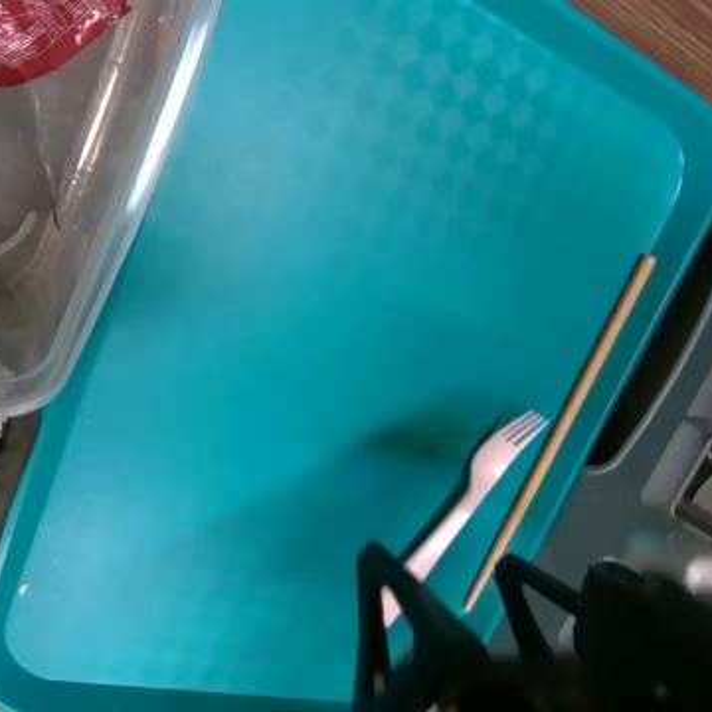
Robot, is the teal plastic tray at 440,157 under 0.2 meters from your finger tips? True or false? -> false
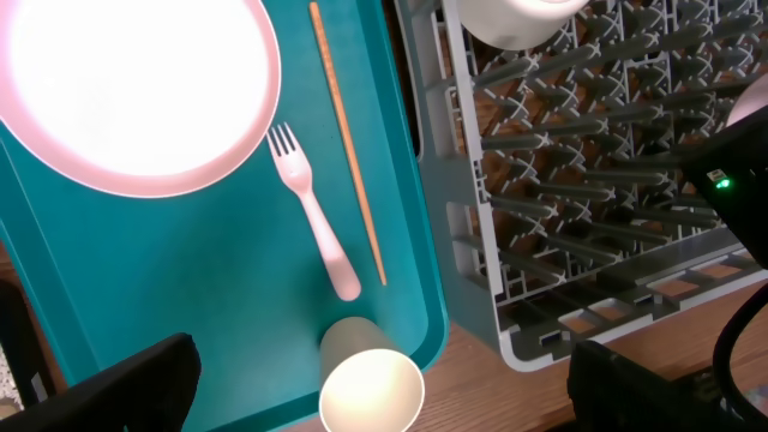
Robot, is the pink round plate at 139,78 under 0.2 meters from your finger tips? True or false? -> false
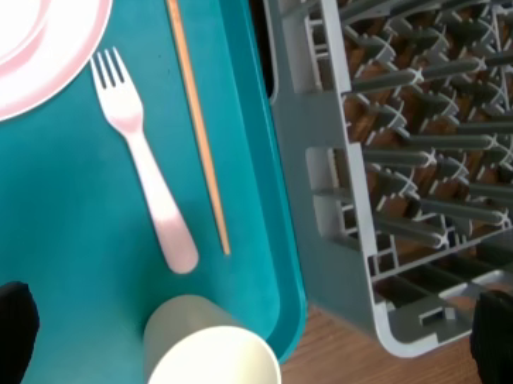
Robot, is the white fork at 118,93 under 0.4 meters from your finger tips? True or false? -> true
